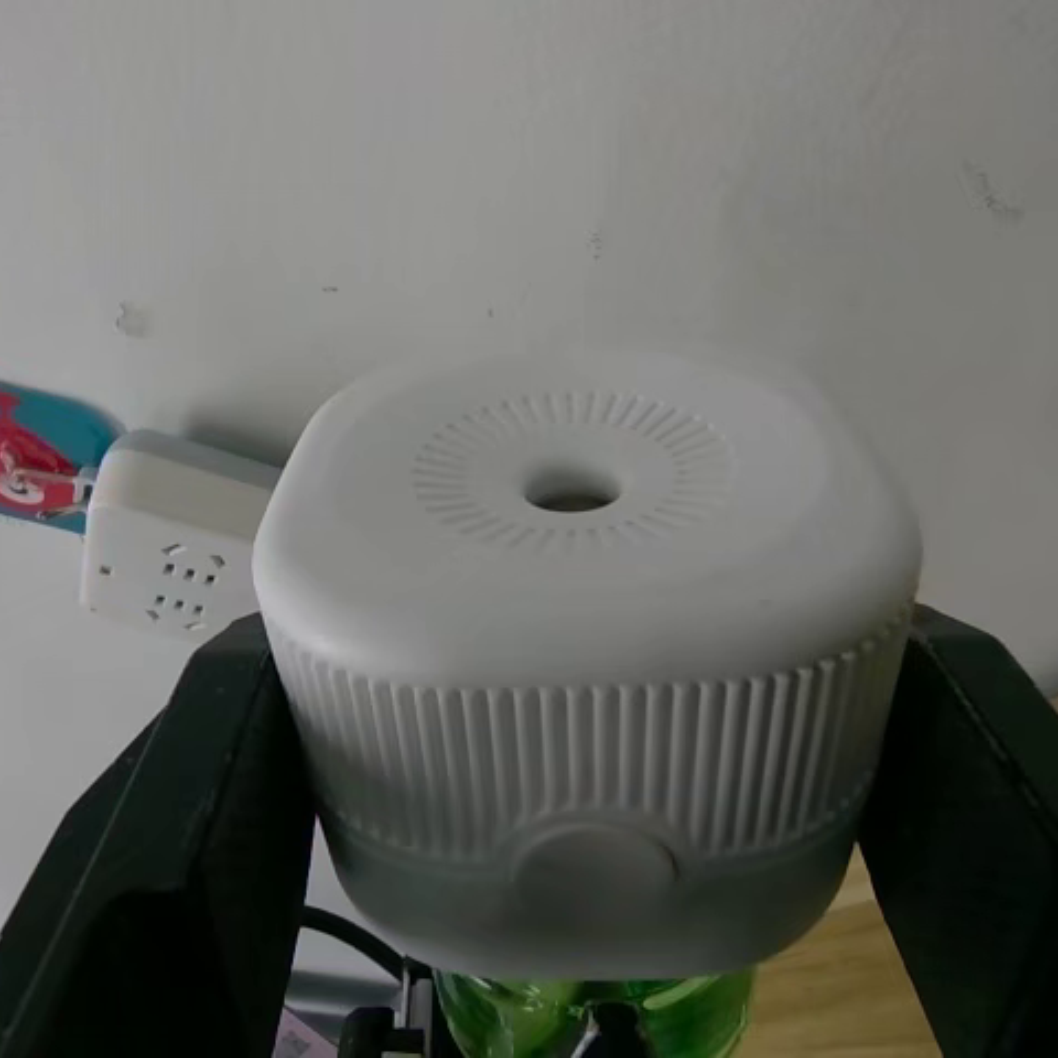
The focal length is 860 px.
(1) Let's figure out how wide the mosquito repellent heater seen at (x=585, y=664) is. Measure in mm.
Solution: Something like 51 mm.
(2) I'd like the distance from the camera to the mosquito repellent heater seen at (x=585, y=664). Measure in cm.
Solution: Its depth is about 6.1 cm.
